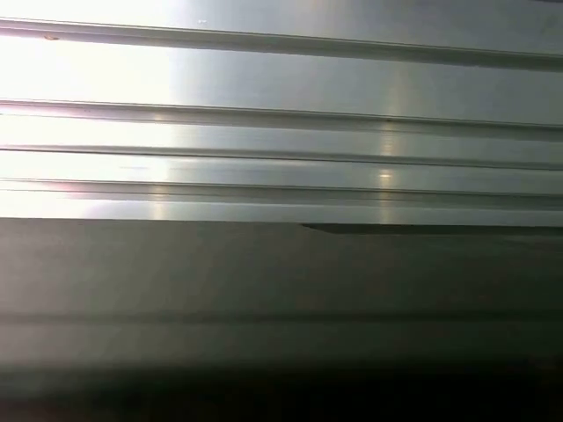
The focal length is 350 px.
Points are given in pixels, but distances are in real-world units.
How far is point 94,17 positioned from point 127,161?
0.074 meters

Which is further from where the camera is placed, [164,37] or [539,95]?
[539,95]

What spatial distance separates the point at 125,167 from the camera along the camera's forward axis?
199 mm

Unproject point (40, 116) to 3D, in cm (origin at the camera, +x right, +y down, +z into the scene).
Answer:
(-12.8, -5.4, 18.5)

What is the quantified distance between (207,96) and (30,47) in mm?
92

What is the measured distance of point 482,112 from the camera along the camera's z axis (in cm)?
20.4

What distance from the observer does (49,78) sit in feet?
0.594

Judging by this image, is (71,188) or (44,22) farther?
(71,188)

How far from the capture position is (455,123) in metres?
0.208

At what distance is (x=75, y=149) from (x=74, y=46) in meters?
0.054

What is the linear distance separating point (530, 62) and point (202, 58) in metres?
0.188

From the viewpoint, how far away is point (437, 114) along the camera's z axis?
0.202 metres

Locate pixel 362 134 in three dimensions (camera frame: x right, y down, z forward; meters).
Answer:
(0.049, -0.049, 0.206)

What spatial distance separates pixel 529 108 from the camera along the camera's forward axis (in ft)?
0.675

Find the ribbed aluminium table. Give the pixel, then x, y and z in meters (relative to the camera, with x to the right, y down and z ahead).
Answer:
(282, 132), at (0.002, -0.049, 0.201)

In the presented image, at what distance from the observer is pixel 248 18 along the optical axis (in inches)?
7.22

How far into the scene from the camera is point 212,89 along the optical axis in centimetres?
18.9
